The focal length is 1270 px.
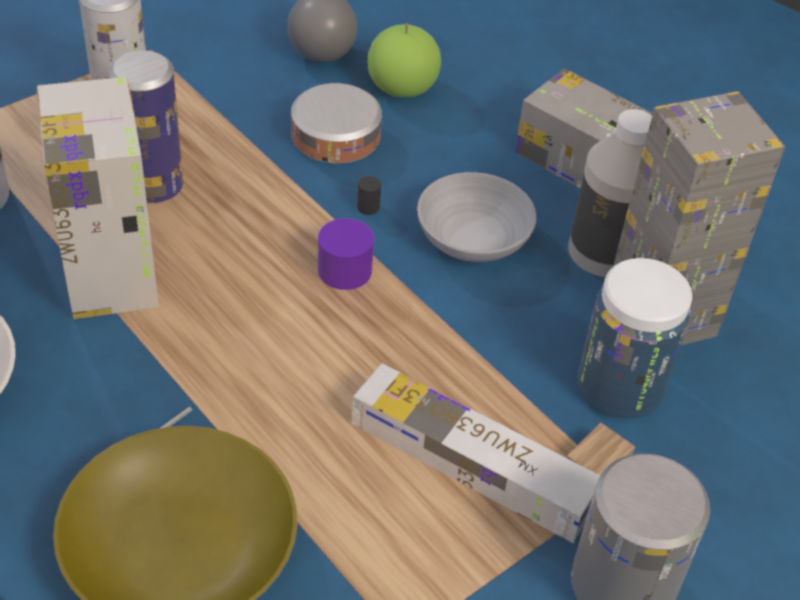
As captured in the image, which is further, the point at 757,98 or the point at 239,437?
the point at 757,98

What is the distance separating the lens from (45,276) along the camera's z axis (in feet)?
3.518

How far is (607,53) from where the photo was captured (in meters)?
1.339

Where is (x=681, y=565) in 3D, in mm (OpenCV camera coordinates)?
(182, 172, 822)

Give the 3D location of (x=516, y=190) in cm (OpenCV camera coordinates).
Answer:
(10.4, -9.8, 113.7)

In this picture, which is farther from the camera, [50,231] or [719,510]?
[50,231]

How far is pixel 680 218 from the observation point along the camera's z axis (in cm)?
93.9

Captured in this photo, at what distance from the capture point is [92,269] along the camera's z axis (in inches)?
39.56

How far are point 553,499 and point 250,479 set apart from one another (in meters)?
0.219

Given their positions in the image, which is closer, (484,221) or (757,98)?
(484,221)

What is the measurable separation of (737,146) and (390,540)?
0.377 metres

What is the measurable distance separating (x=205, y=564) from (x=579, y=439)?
302 millimetres

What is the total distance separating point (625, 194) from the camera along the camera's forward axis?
3.413 ft

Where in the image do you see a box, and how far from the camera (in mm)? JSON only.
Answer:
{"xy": [98, 195], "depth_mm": 952}

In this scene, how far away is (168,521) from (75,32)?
61.5 cm

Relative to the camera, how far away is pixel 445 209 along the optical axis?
3.759 ft

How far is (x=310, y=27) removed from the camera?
1249mm

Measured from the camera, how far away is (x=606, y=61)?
4.361 ft
